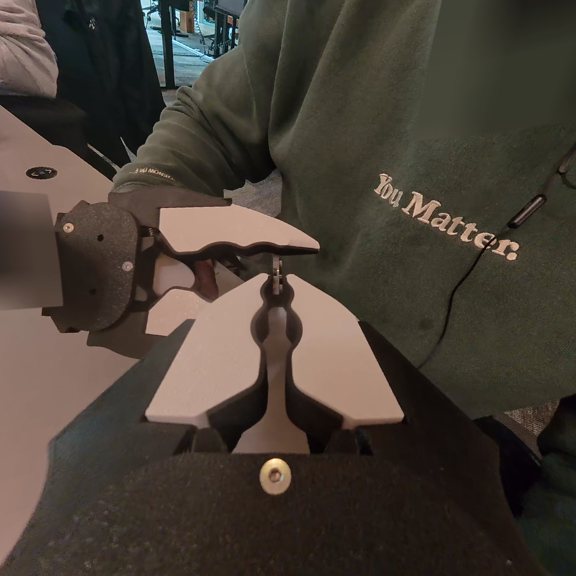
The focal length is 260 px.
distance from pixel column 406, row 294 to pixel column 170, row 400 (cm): 20.8
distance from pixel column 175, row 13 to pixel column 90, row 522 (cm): 659.2
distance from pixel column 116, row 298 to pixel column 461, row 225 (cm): 23.3
